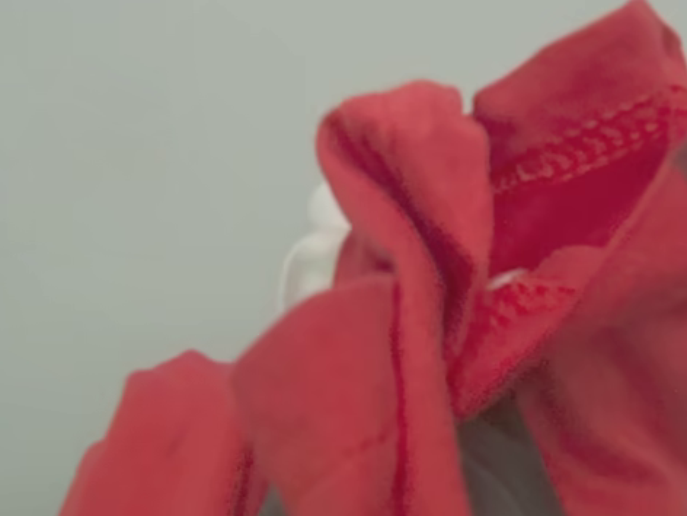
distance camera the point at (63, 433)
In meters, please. Roughly 0.557 m.
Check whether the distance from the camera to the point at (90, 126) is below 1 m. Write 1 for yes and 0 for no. 1
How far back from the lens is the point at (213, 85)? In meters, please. Roughly 0.515 m.
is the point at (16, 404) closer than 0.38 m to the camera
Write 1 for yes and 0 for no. 0
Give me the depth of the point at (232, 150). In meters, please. Roughly 0.528 m.
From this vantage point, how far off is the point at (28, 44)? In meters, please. Roughly 0.490 m.
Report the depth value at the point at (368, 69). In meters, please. Roughly 0.531 m.
